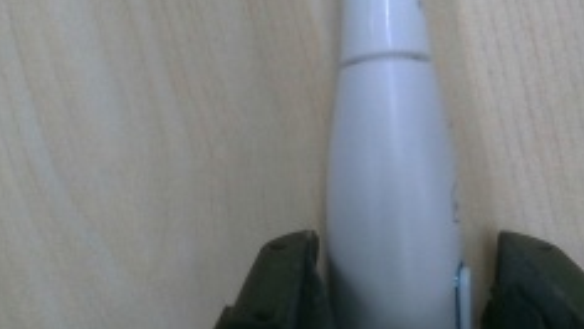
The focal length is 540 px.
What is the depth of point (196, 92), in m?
0.110
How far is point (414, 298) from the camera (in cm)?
8.5
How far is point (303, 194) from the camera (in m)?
0.112
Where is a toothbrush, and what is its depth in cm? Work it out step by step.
Pixel: (397, 270)
Opposite edges: (327, 241), (458, 234)
Apparent size = √((458 - 327)² + (241 - 234)²) = 131 px
Physical size ≈ 2.2 cm
Distance from the camera = focal length × physical size / apparent size = 540 × 2.2 / 131 = 9.1 cm
